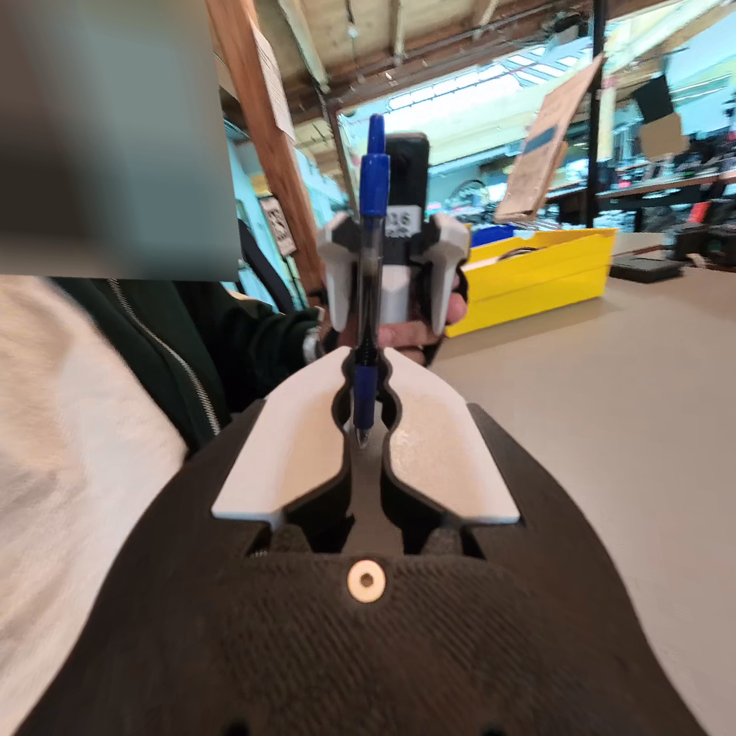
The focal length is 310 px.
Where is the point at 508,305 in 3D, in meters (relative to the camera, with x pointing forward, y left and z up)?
(0.493, -0.224, 0.100)

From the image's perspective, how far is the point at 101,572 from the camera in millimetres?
174

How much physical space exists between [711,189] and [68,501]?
281.6cm

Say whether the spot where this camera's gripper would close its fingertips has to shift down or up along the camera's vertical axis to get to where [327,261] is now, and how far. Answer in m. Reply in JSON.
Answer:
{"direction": "up", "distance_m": 0.049}

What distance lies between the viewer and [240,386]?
409mm

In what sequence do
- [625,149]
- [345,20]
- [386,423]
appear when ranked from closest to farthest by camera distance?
[386,423]
[625,149]
[345,20]

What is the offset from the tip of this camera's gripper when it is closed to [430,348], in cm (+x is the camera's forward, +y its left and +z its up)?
(9.3, -4.9, 0.8)

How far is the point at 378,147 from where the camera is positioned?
99mm

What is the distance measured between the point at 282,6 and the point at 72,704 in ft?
15.972

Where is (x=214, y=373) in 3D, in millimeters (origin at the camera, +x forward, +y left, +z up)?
(294, 146, -6)

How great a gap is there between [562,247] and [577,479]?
0.382m

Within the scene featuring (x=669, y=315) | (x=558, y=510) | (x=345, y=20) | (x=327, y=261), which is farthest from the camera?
(x=345, y=20)

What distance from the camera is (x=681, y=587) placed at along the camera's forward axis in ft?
0.489

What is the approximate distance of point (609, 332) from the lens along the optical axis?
39.5cm

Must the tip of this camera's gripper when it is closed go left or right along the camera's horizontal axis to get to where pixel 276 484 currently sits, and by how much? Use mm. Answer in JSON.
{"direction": "left", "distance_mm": 20}

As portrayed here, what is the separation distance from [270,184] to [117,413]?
186.9 centimetres

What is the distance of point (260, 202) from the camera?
1504 mm

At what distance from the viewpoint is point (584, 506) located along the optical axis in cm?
19.8

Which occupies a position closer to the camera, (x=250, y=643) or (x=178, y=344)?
(x=250, y=643)

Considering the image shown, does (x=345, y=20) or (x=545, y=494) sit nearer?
(x=545, y=494)

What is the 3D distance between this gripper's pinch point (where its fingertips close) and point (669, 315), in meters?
0.468

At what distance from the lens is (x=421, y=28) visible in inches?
177.61

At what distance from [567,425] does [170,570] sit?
0.973ft

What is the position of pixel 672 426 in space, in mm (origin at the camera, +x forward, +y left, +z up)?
(237, -234, -45)

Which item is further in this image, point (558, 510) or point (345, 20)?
point (345, 20)

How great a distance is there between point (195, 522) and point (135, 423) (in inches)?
7.49

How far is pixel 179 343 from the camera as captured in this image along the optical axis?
277 millimetres
